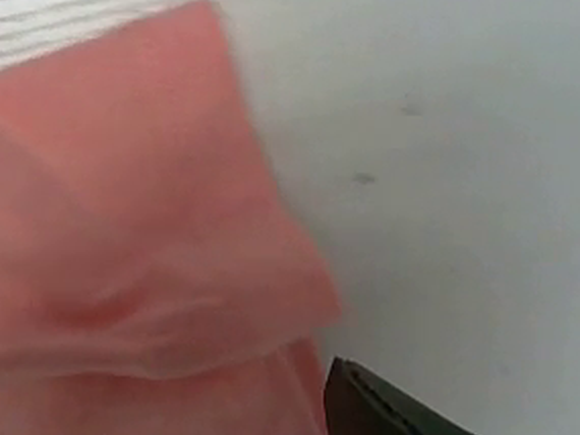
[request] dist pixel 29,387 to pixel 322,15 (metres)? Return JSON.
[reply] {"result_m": 0.131}
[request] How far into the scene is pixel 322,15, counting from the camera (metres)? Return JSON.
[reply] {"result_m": 0.220}
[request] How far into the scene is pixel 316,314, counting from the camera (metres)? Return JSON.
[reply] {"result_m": 0.233}
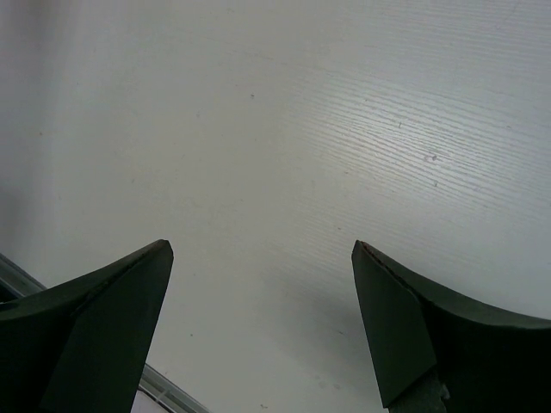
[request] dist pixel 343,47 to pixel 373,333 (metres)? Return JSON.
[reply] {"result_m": 0.277}
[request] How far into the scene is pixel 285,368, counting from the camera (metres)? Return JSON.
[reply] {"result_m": 0.337}
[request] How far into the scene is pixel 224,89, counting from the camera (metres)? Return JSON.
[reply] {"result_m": 0.365}
